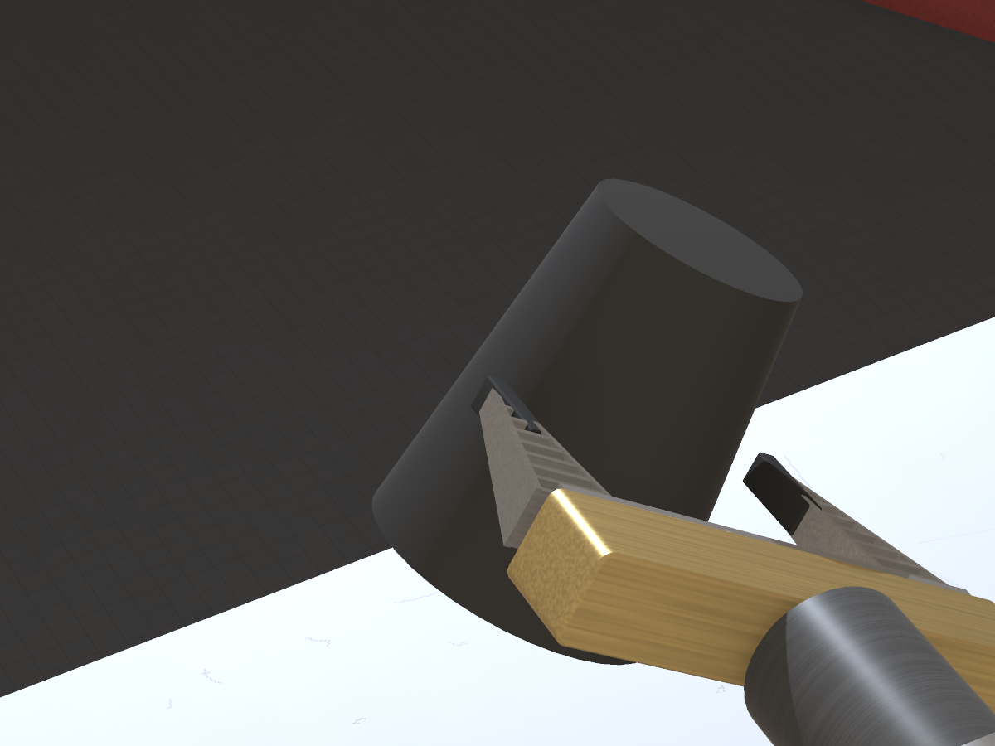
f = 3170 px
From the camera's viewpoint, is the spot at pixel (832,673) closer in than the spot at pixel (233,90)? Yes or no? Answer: Yes
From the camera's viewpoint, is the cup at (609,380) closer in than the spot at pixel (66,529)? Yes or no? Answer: Yes
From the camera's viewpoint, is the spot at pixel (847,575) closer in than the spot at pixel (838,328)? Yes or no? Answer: Yes
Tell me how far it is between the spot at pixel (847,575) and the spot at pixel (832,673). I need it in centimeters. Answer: 5.7
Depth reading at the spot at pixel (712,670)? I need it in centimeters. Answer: 72.0
